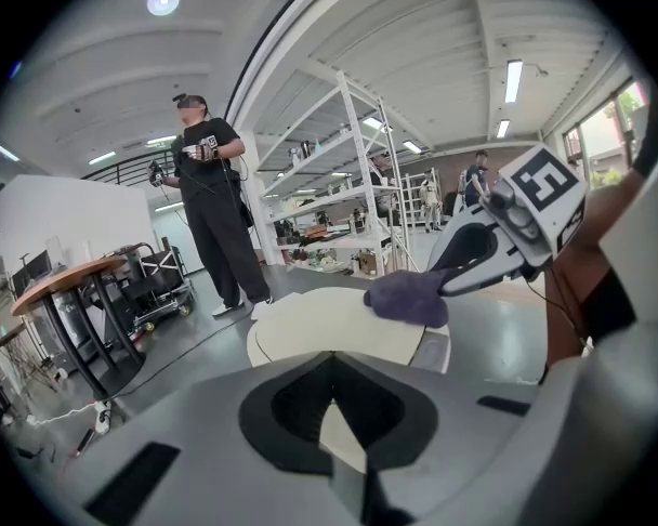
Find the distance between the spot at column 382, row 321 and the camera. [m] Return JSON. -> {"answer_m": 0.194}
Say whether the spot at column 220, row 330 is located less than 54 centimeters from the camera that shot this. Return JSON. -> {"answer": false}
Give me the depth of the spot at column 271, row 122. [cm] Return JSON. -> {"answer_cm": 243.6}
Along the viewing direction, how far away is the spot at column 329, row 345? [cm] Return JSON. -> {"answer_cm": 17.3}
